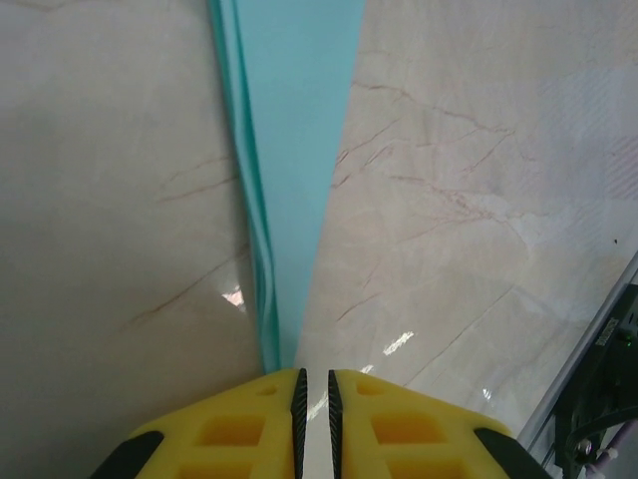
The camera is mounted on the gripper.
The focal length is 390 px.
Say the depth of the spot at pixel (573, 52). approx. 19.8 centimeters
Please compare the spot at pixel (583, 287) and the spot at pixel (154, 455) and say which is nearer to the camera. the spot at pixel (154, 455)
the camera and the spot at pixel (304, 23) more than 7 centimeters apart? yes
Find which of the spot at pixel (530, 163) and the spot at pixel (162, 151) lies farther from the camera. the spot at pixel (530, 163)
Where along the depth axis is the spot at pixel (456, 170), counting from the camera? approx. 13.6 centimeters
